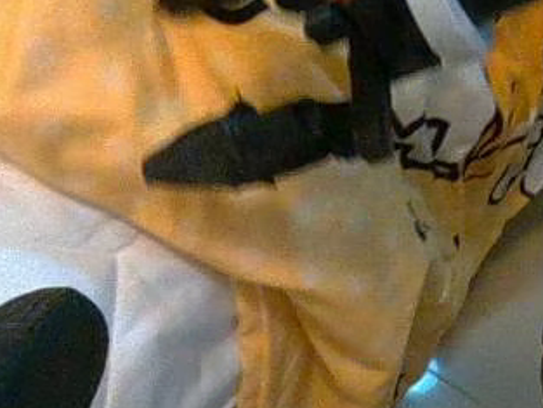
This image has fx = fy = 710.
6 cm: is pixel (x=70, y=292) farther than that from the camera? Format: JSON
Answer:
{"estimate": true}
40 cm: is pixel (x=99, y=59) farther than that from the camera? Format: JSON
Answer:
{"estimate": false}
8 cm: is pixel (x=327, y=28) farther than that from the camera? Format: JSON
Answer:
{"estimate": true}
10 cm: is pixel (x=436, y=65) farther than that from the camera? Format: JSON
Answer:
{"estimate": true}
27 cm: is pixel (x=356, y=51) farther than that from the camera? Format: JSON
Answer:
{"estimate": false}
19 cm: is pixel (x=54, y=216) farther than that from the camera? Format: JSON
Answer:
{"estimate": true}
